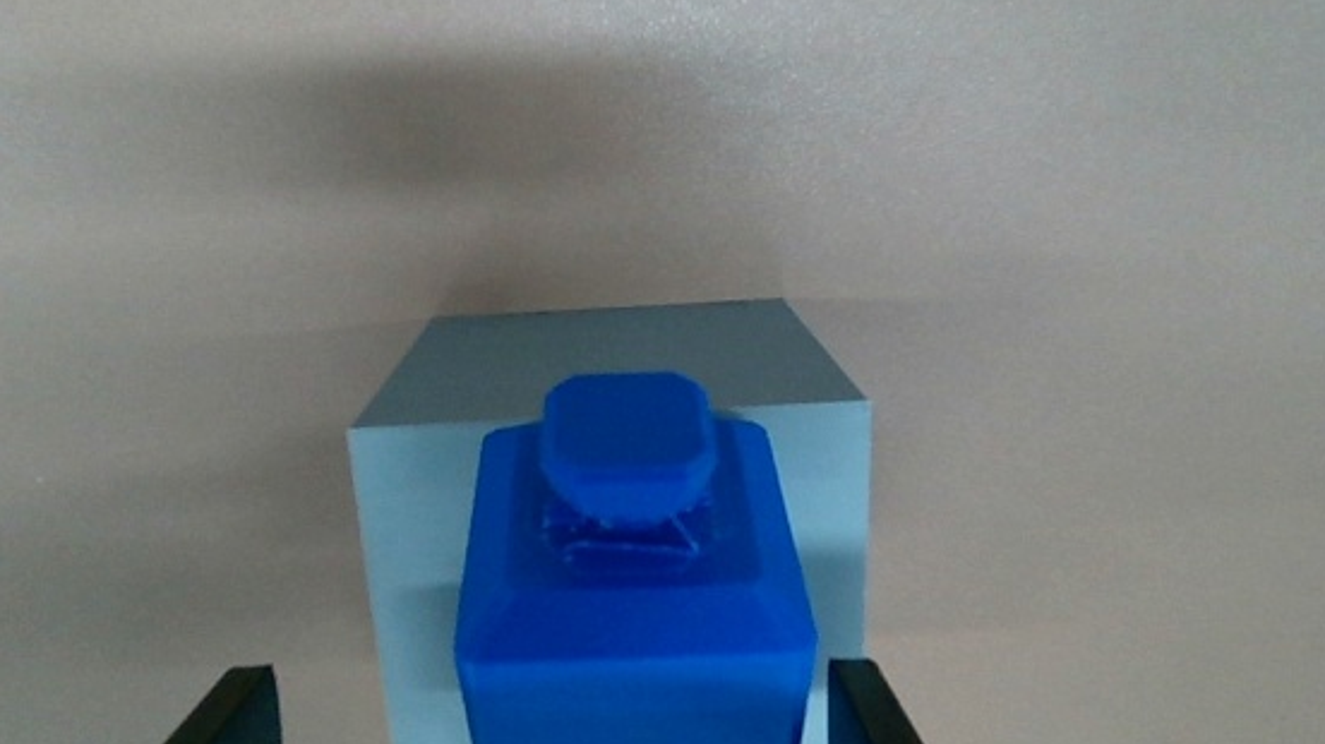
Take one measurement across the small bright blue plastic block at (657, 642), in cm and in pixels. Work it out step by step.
True span ≈ 4.5 cm
Edge pixels: (457, 642), (817, 642)
Span in pixels = 817 - 457 = 360 px
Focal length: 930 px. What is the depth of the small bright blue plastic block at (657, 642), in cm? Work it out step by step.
Depth = focal length * true span / span in pixels = 930 * 4.5 / 360 = 11.6 cm
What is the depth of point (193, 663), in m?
0.259
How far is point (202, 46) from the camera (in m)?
0.219
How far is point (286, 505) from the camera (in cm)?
24.8
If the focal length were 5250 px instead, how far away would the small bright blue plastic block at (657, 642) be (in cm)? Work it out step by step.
Depth = focal length * true span / span in pixels = 5250 * 4.5 / 360 = 65.6 cm
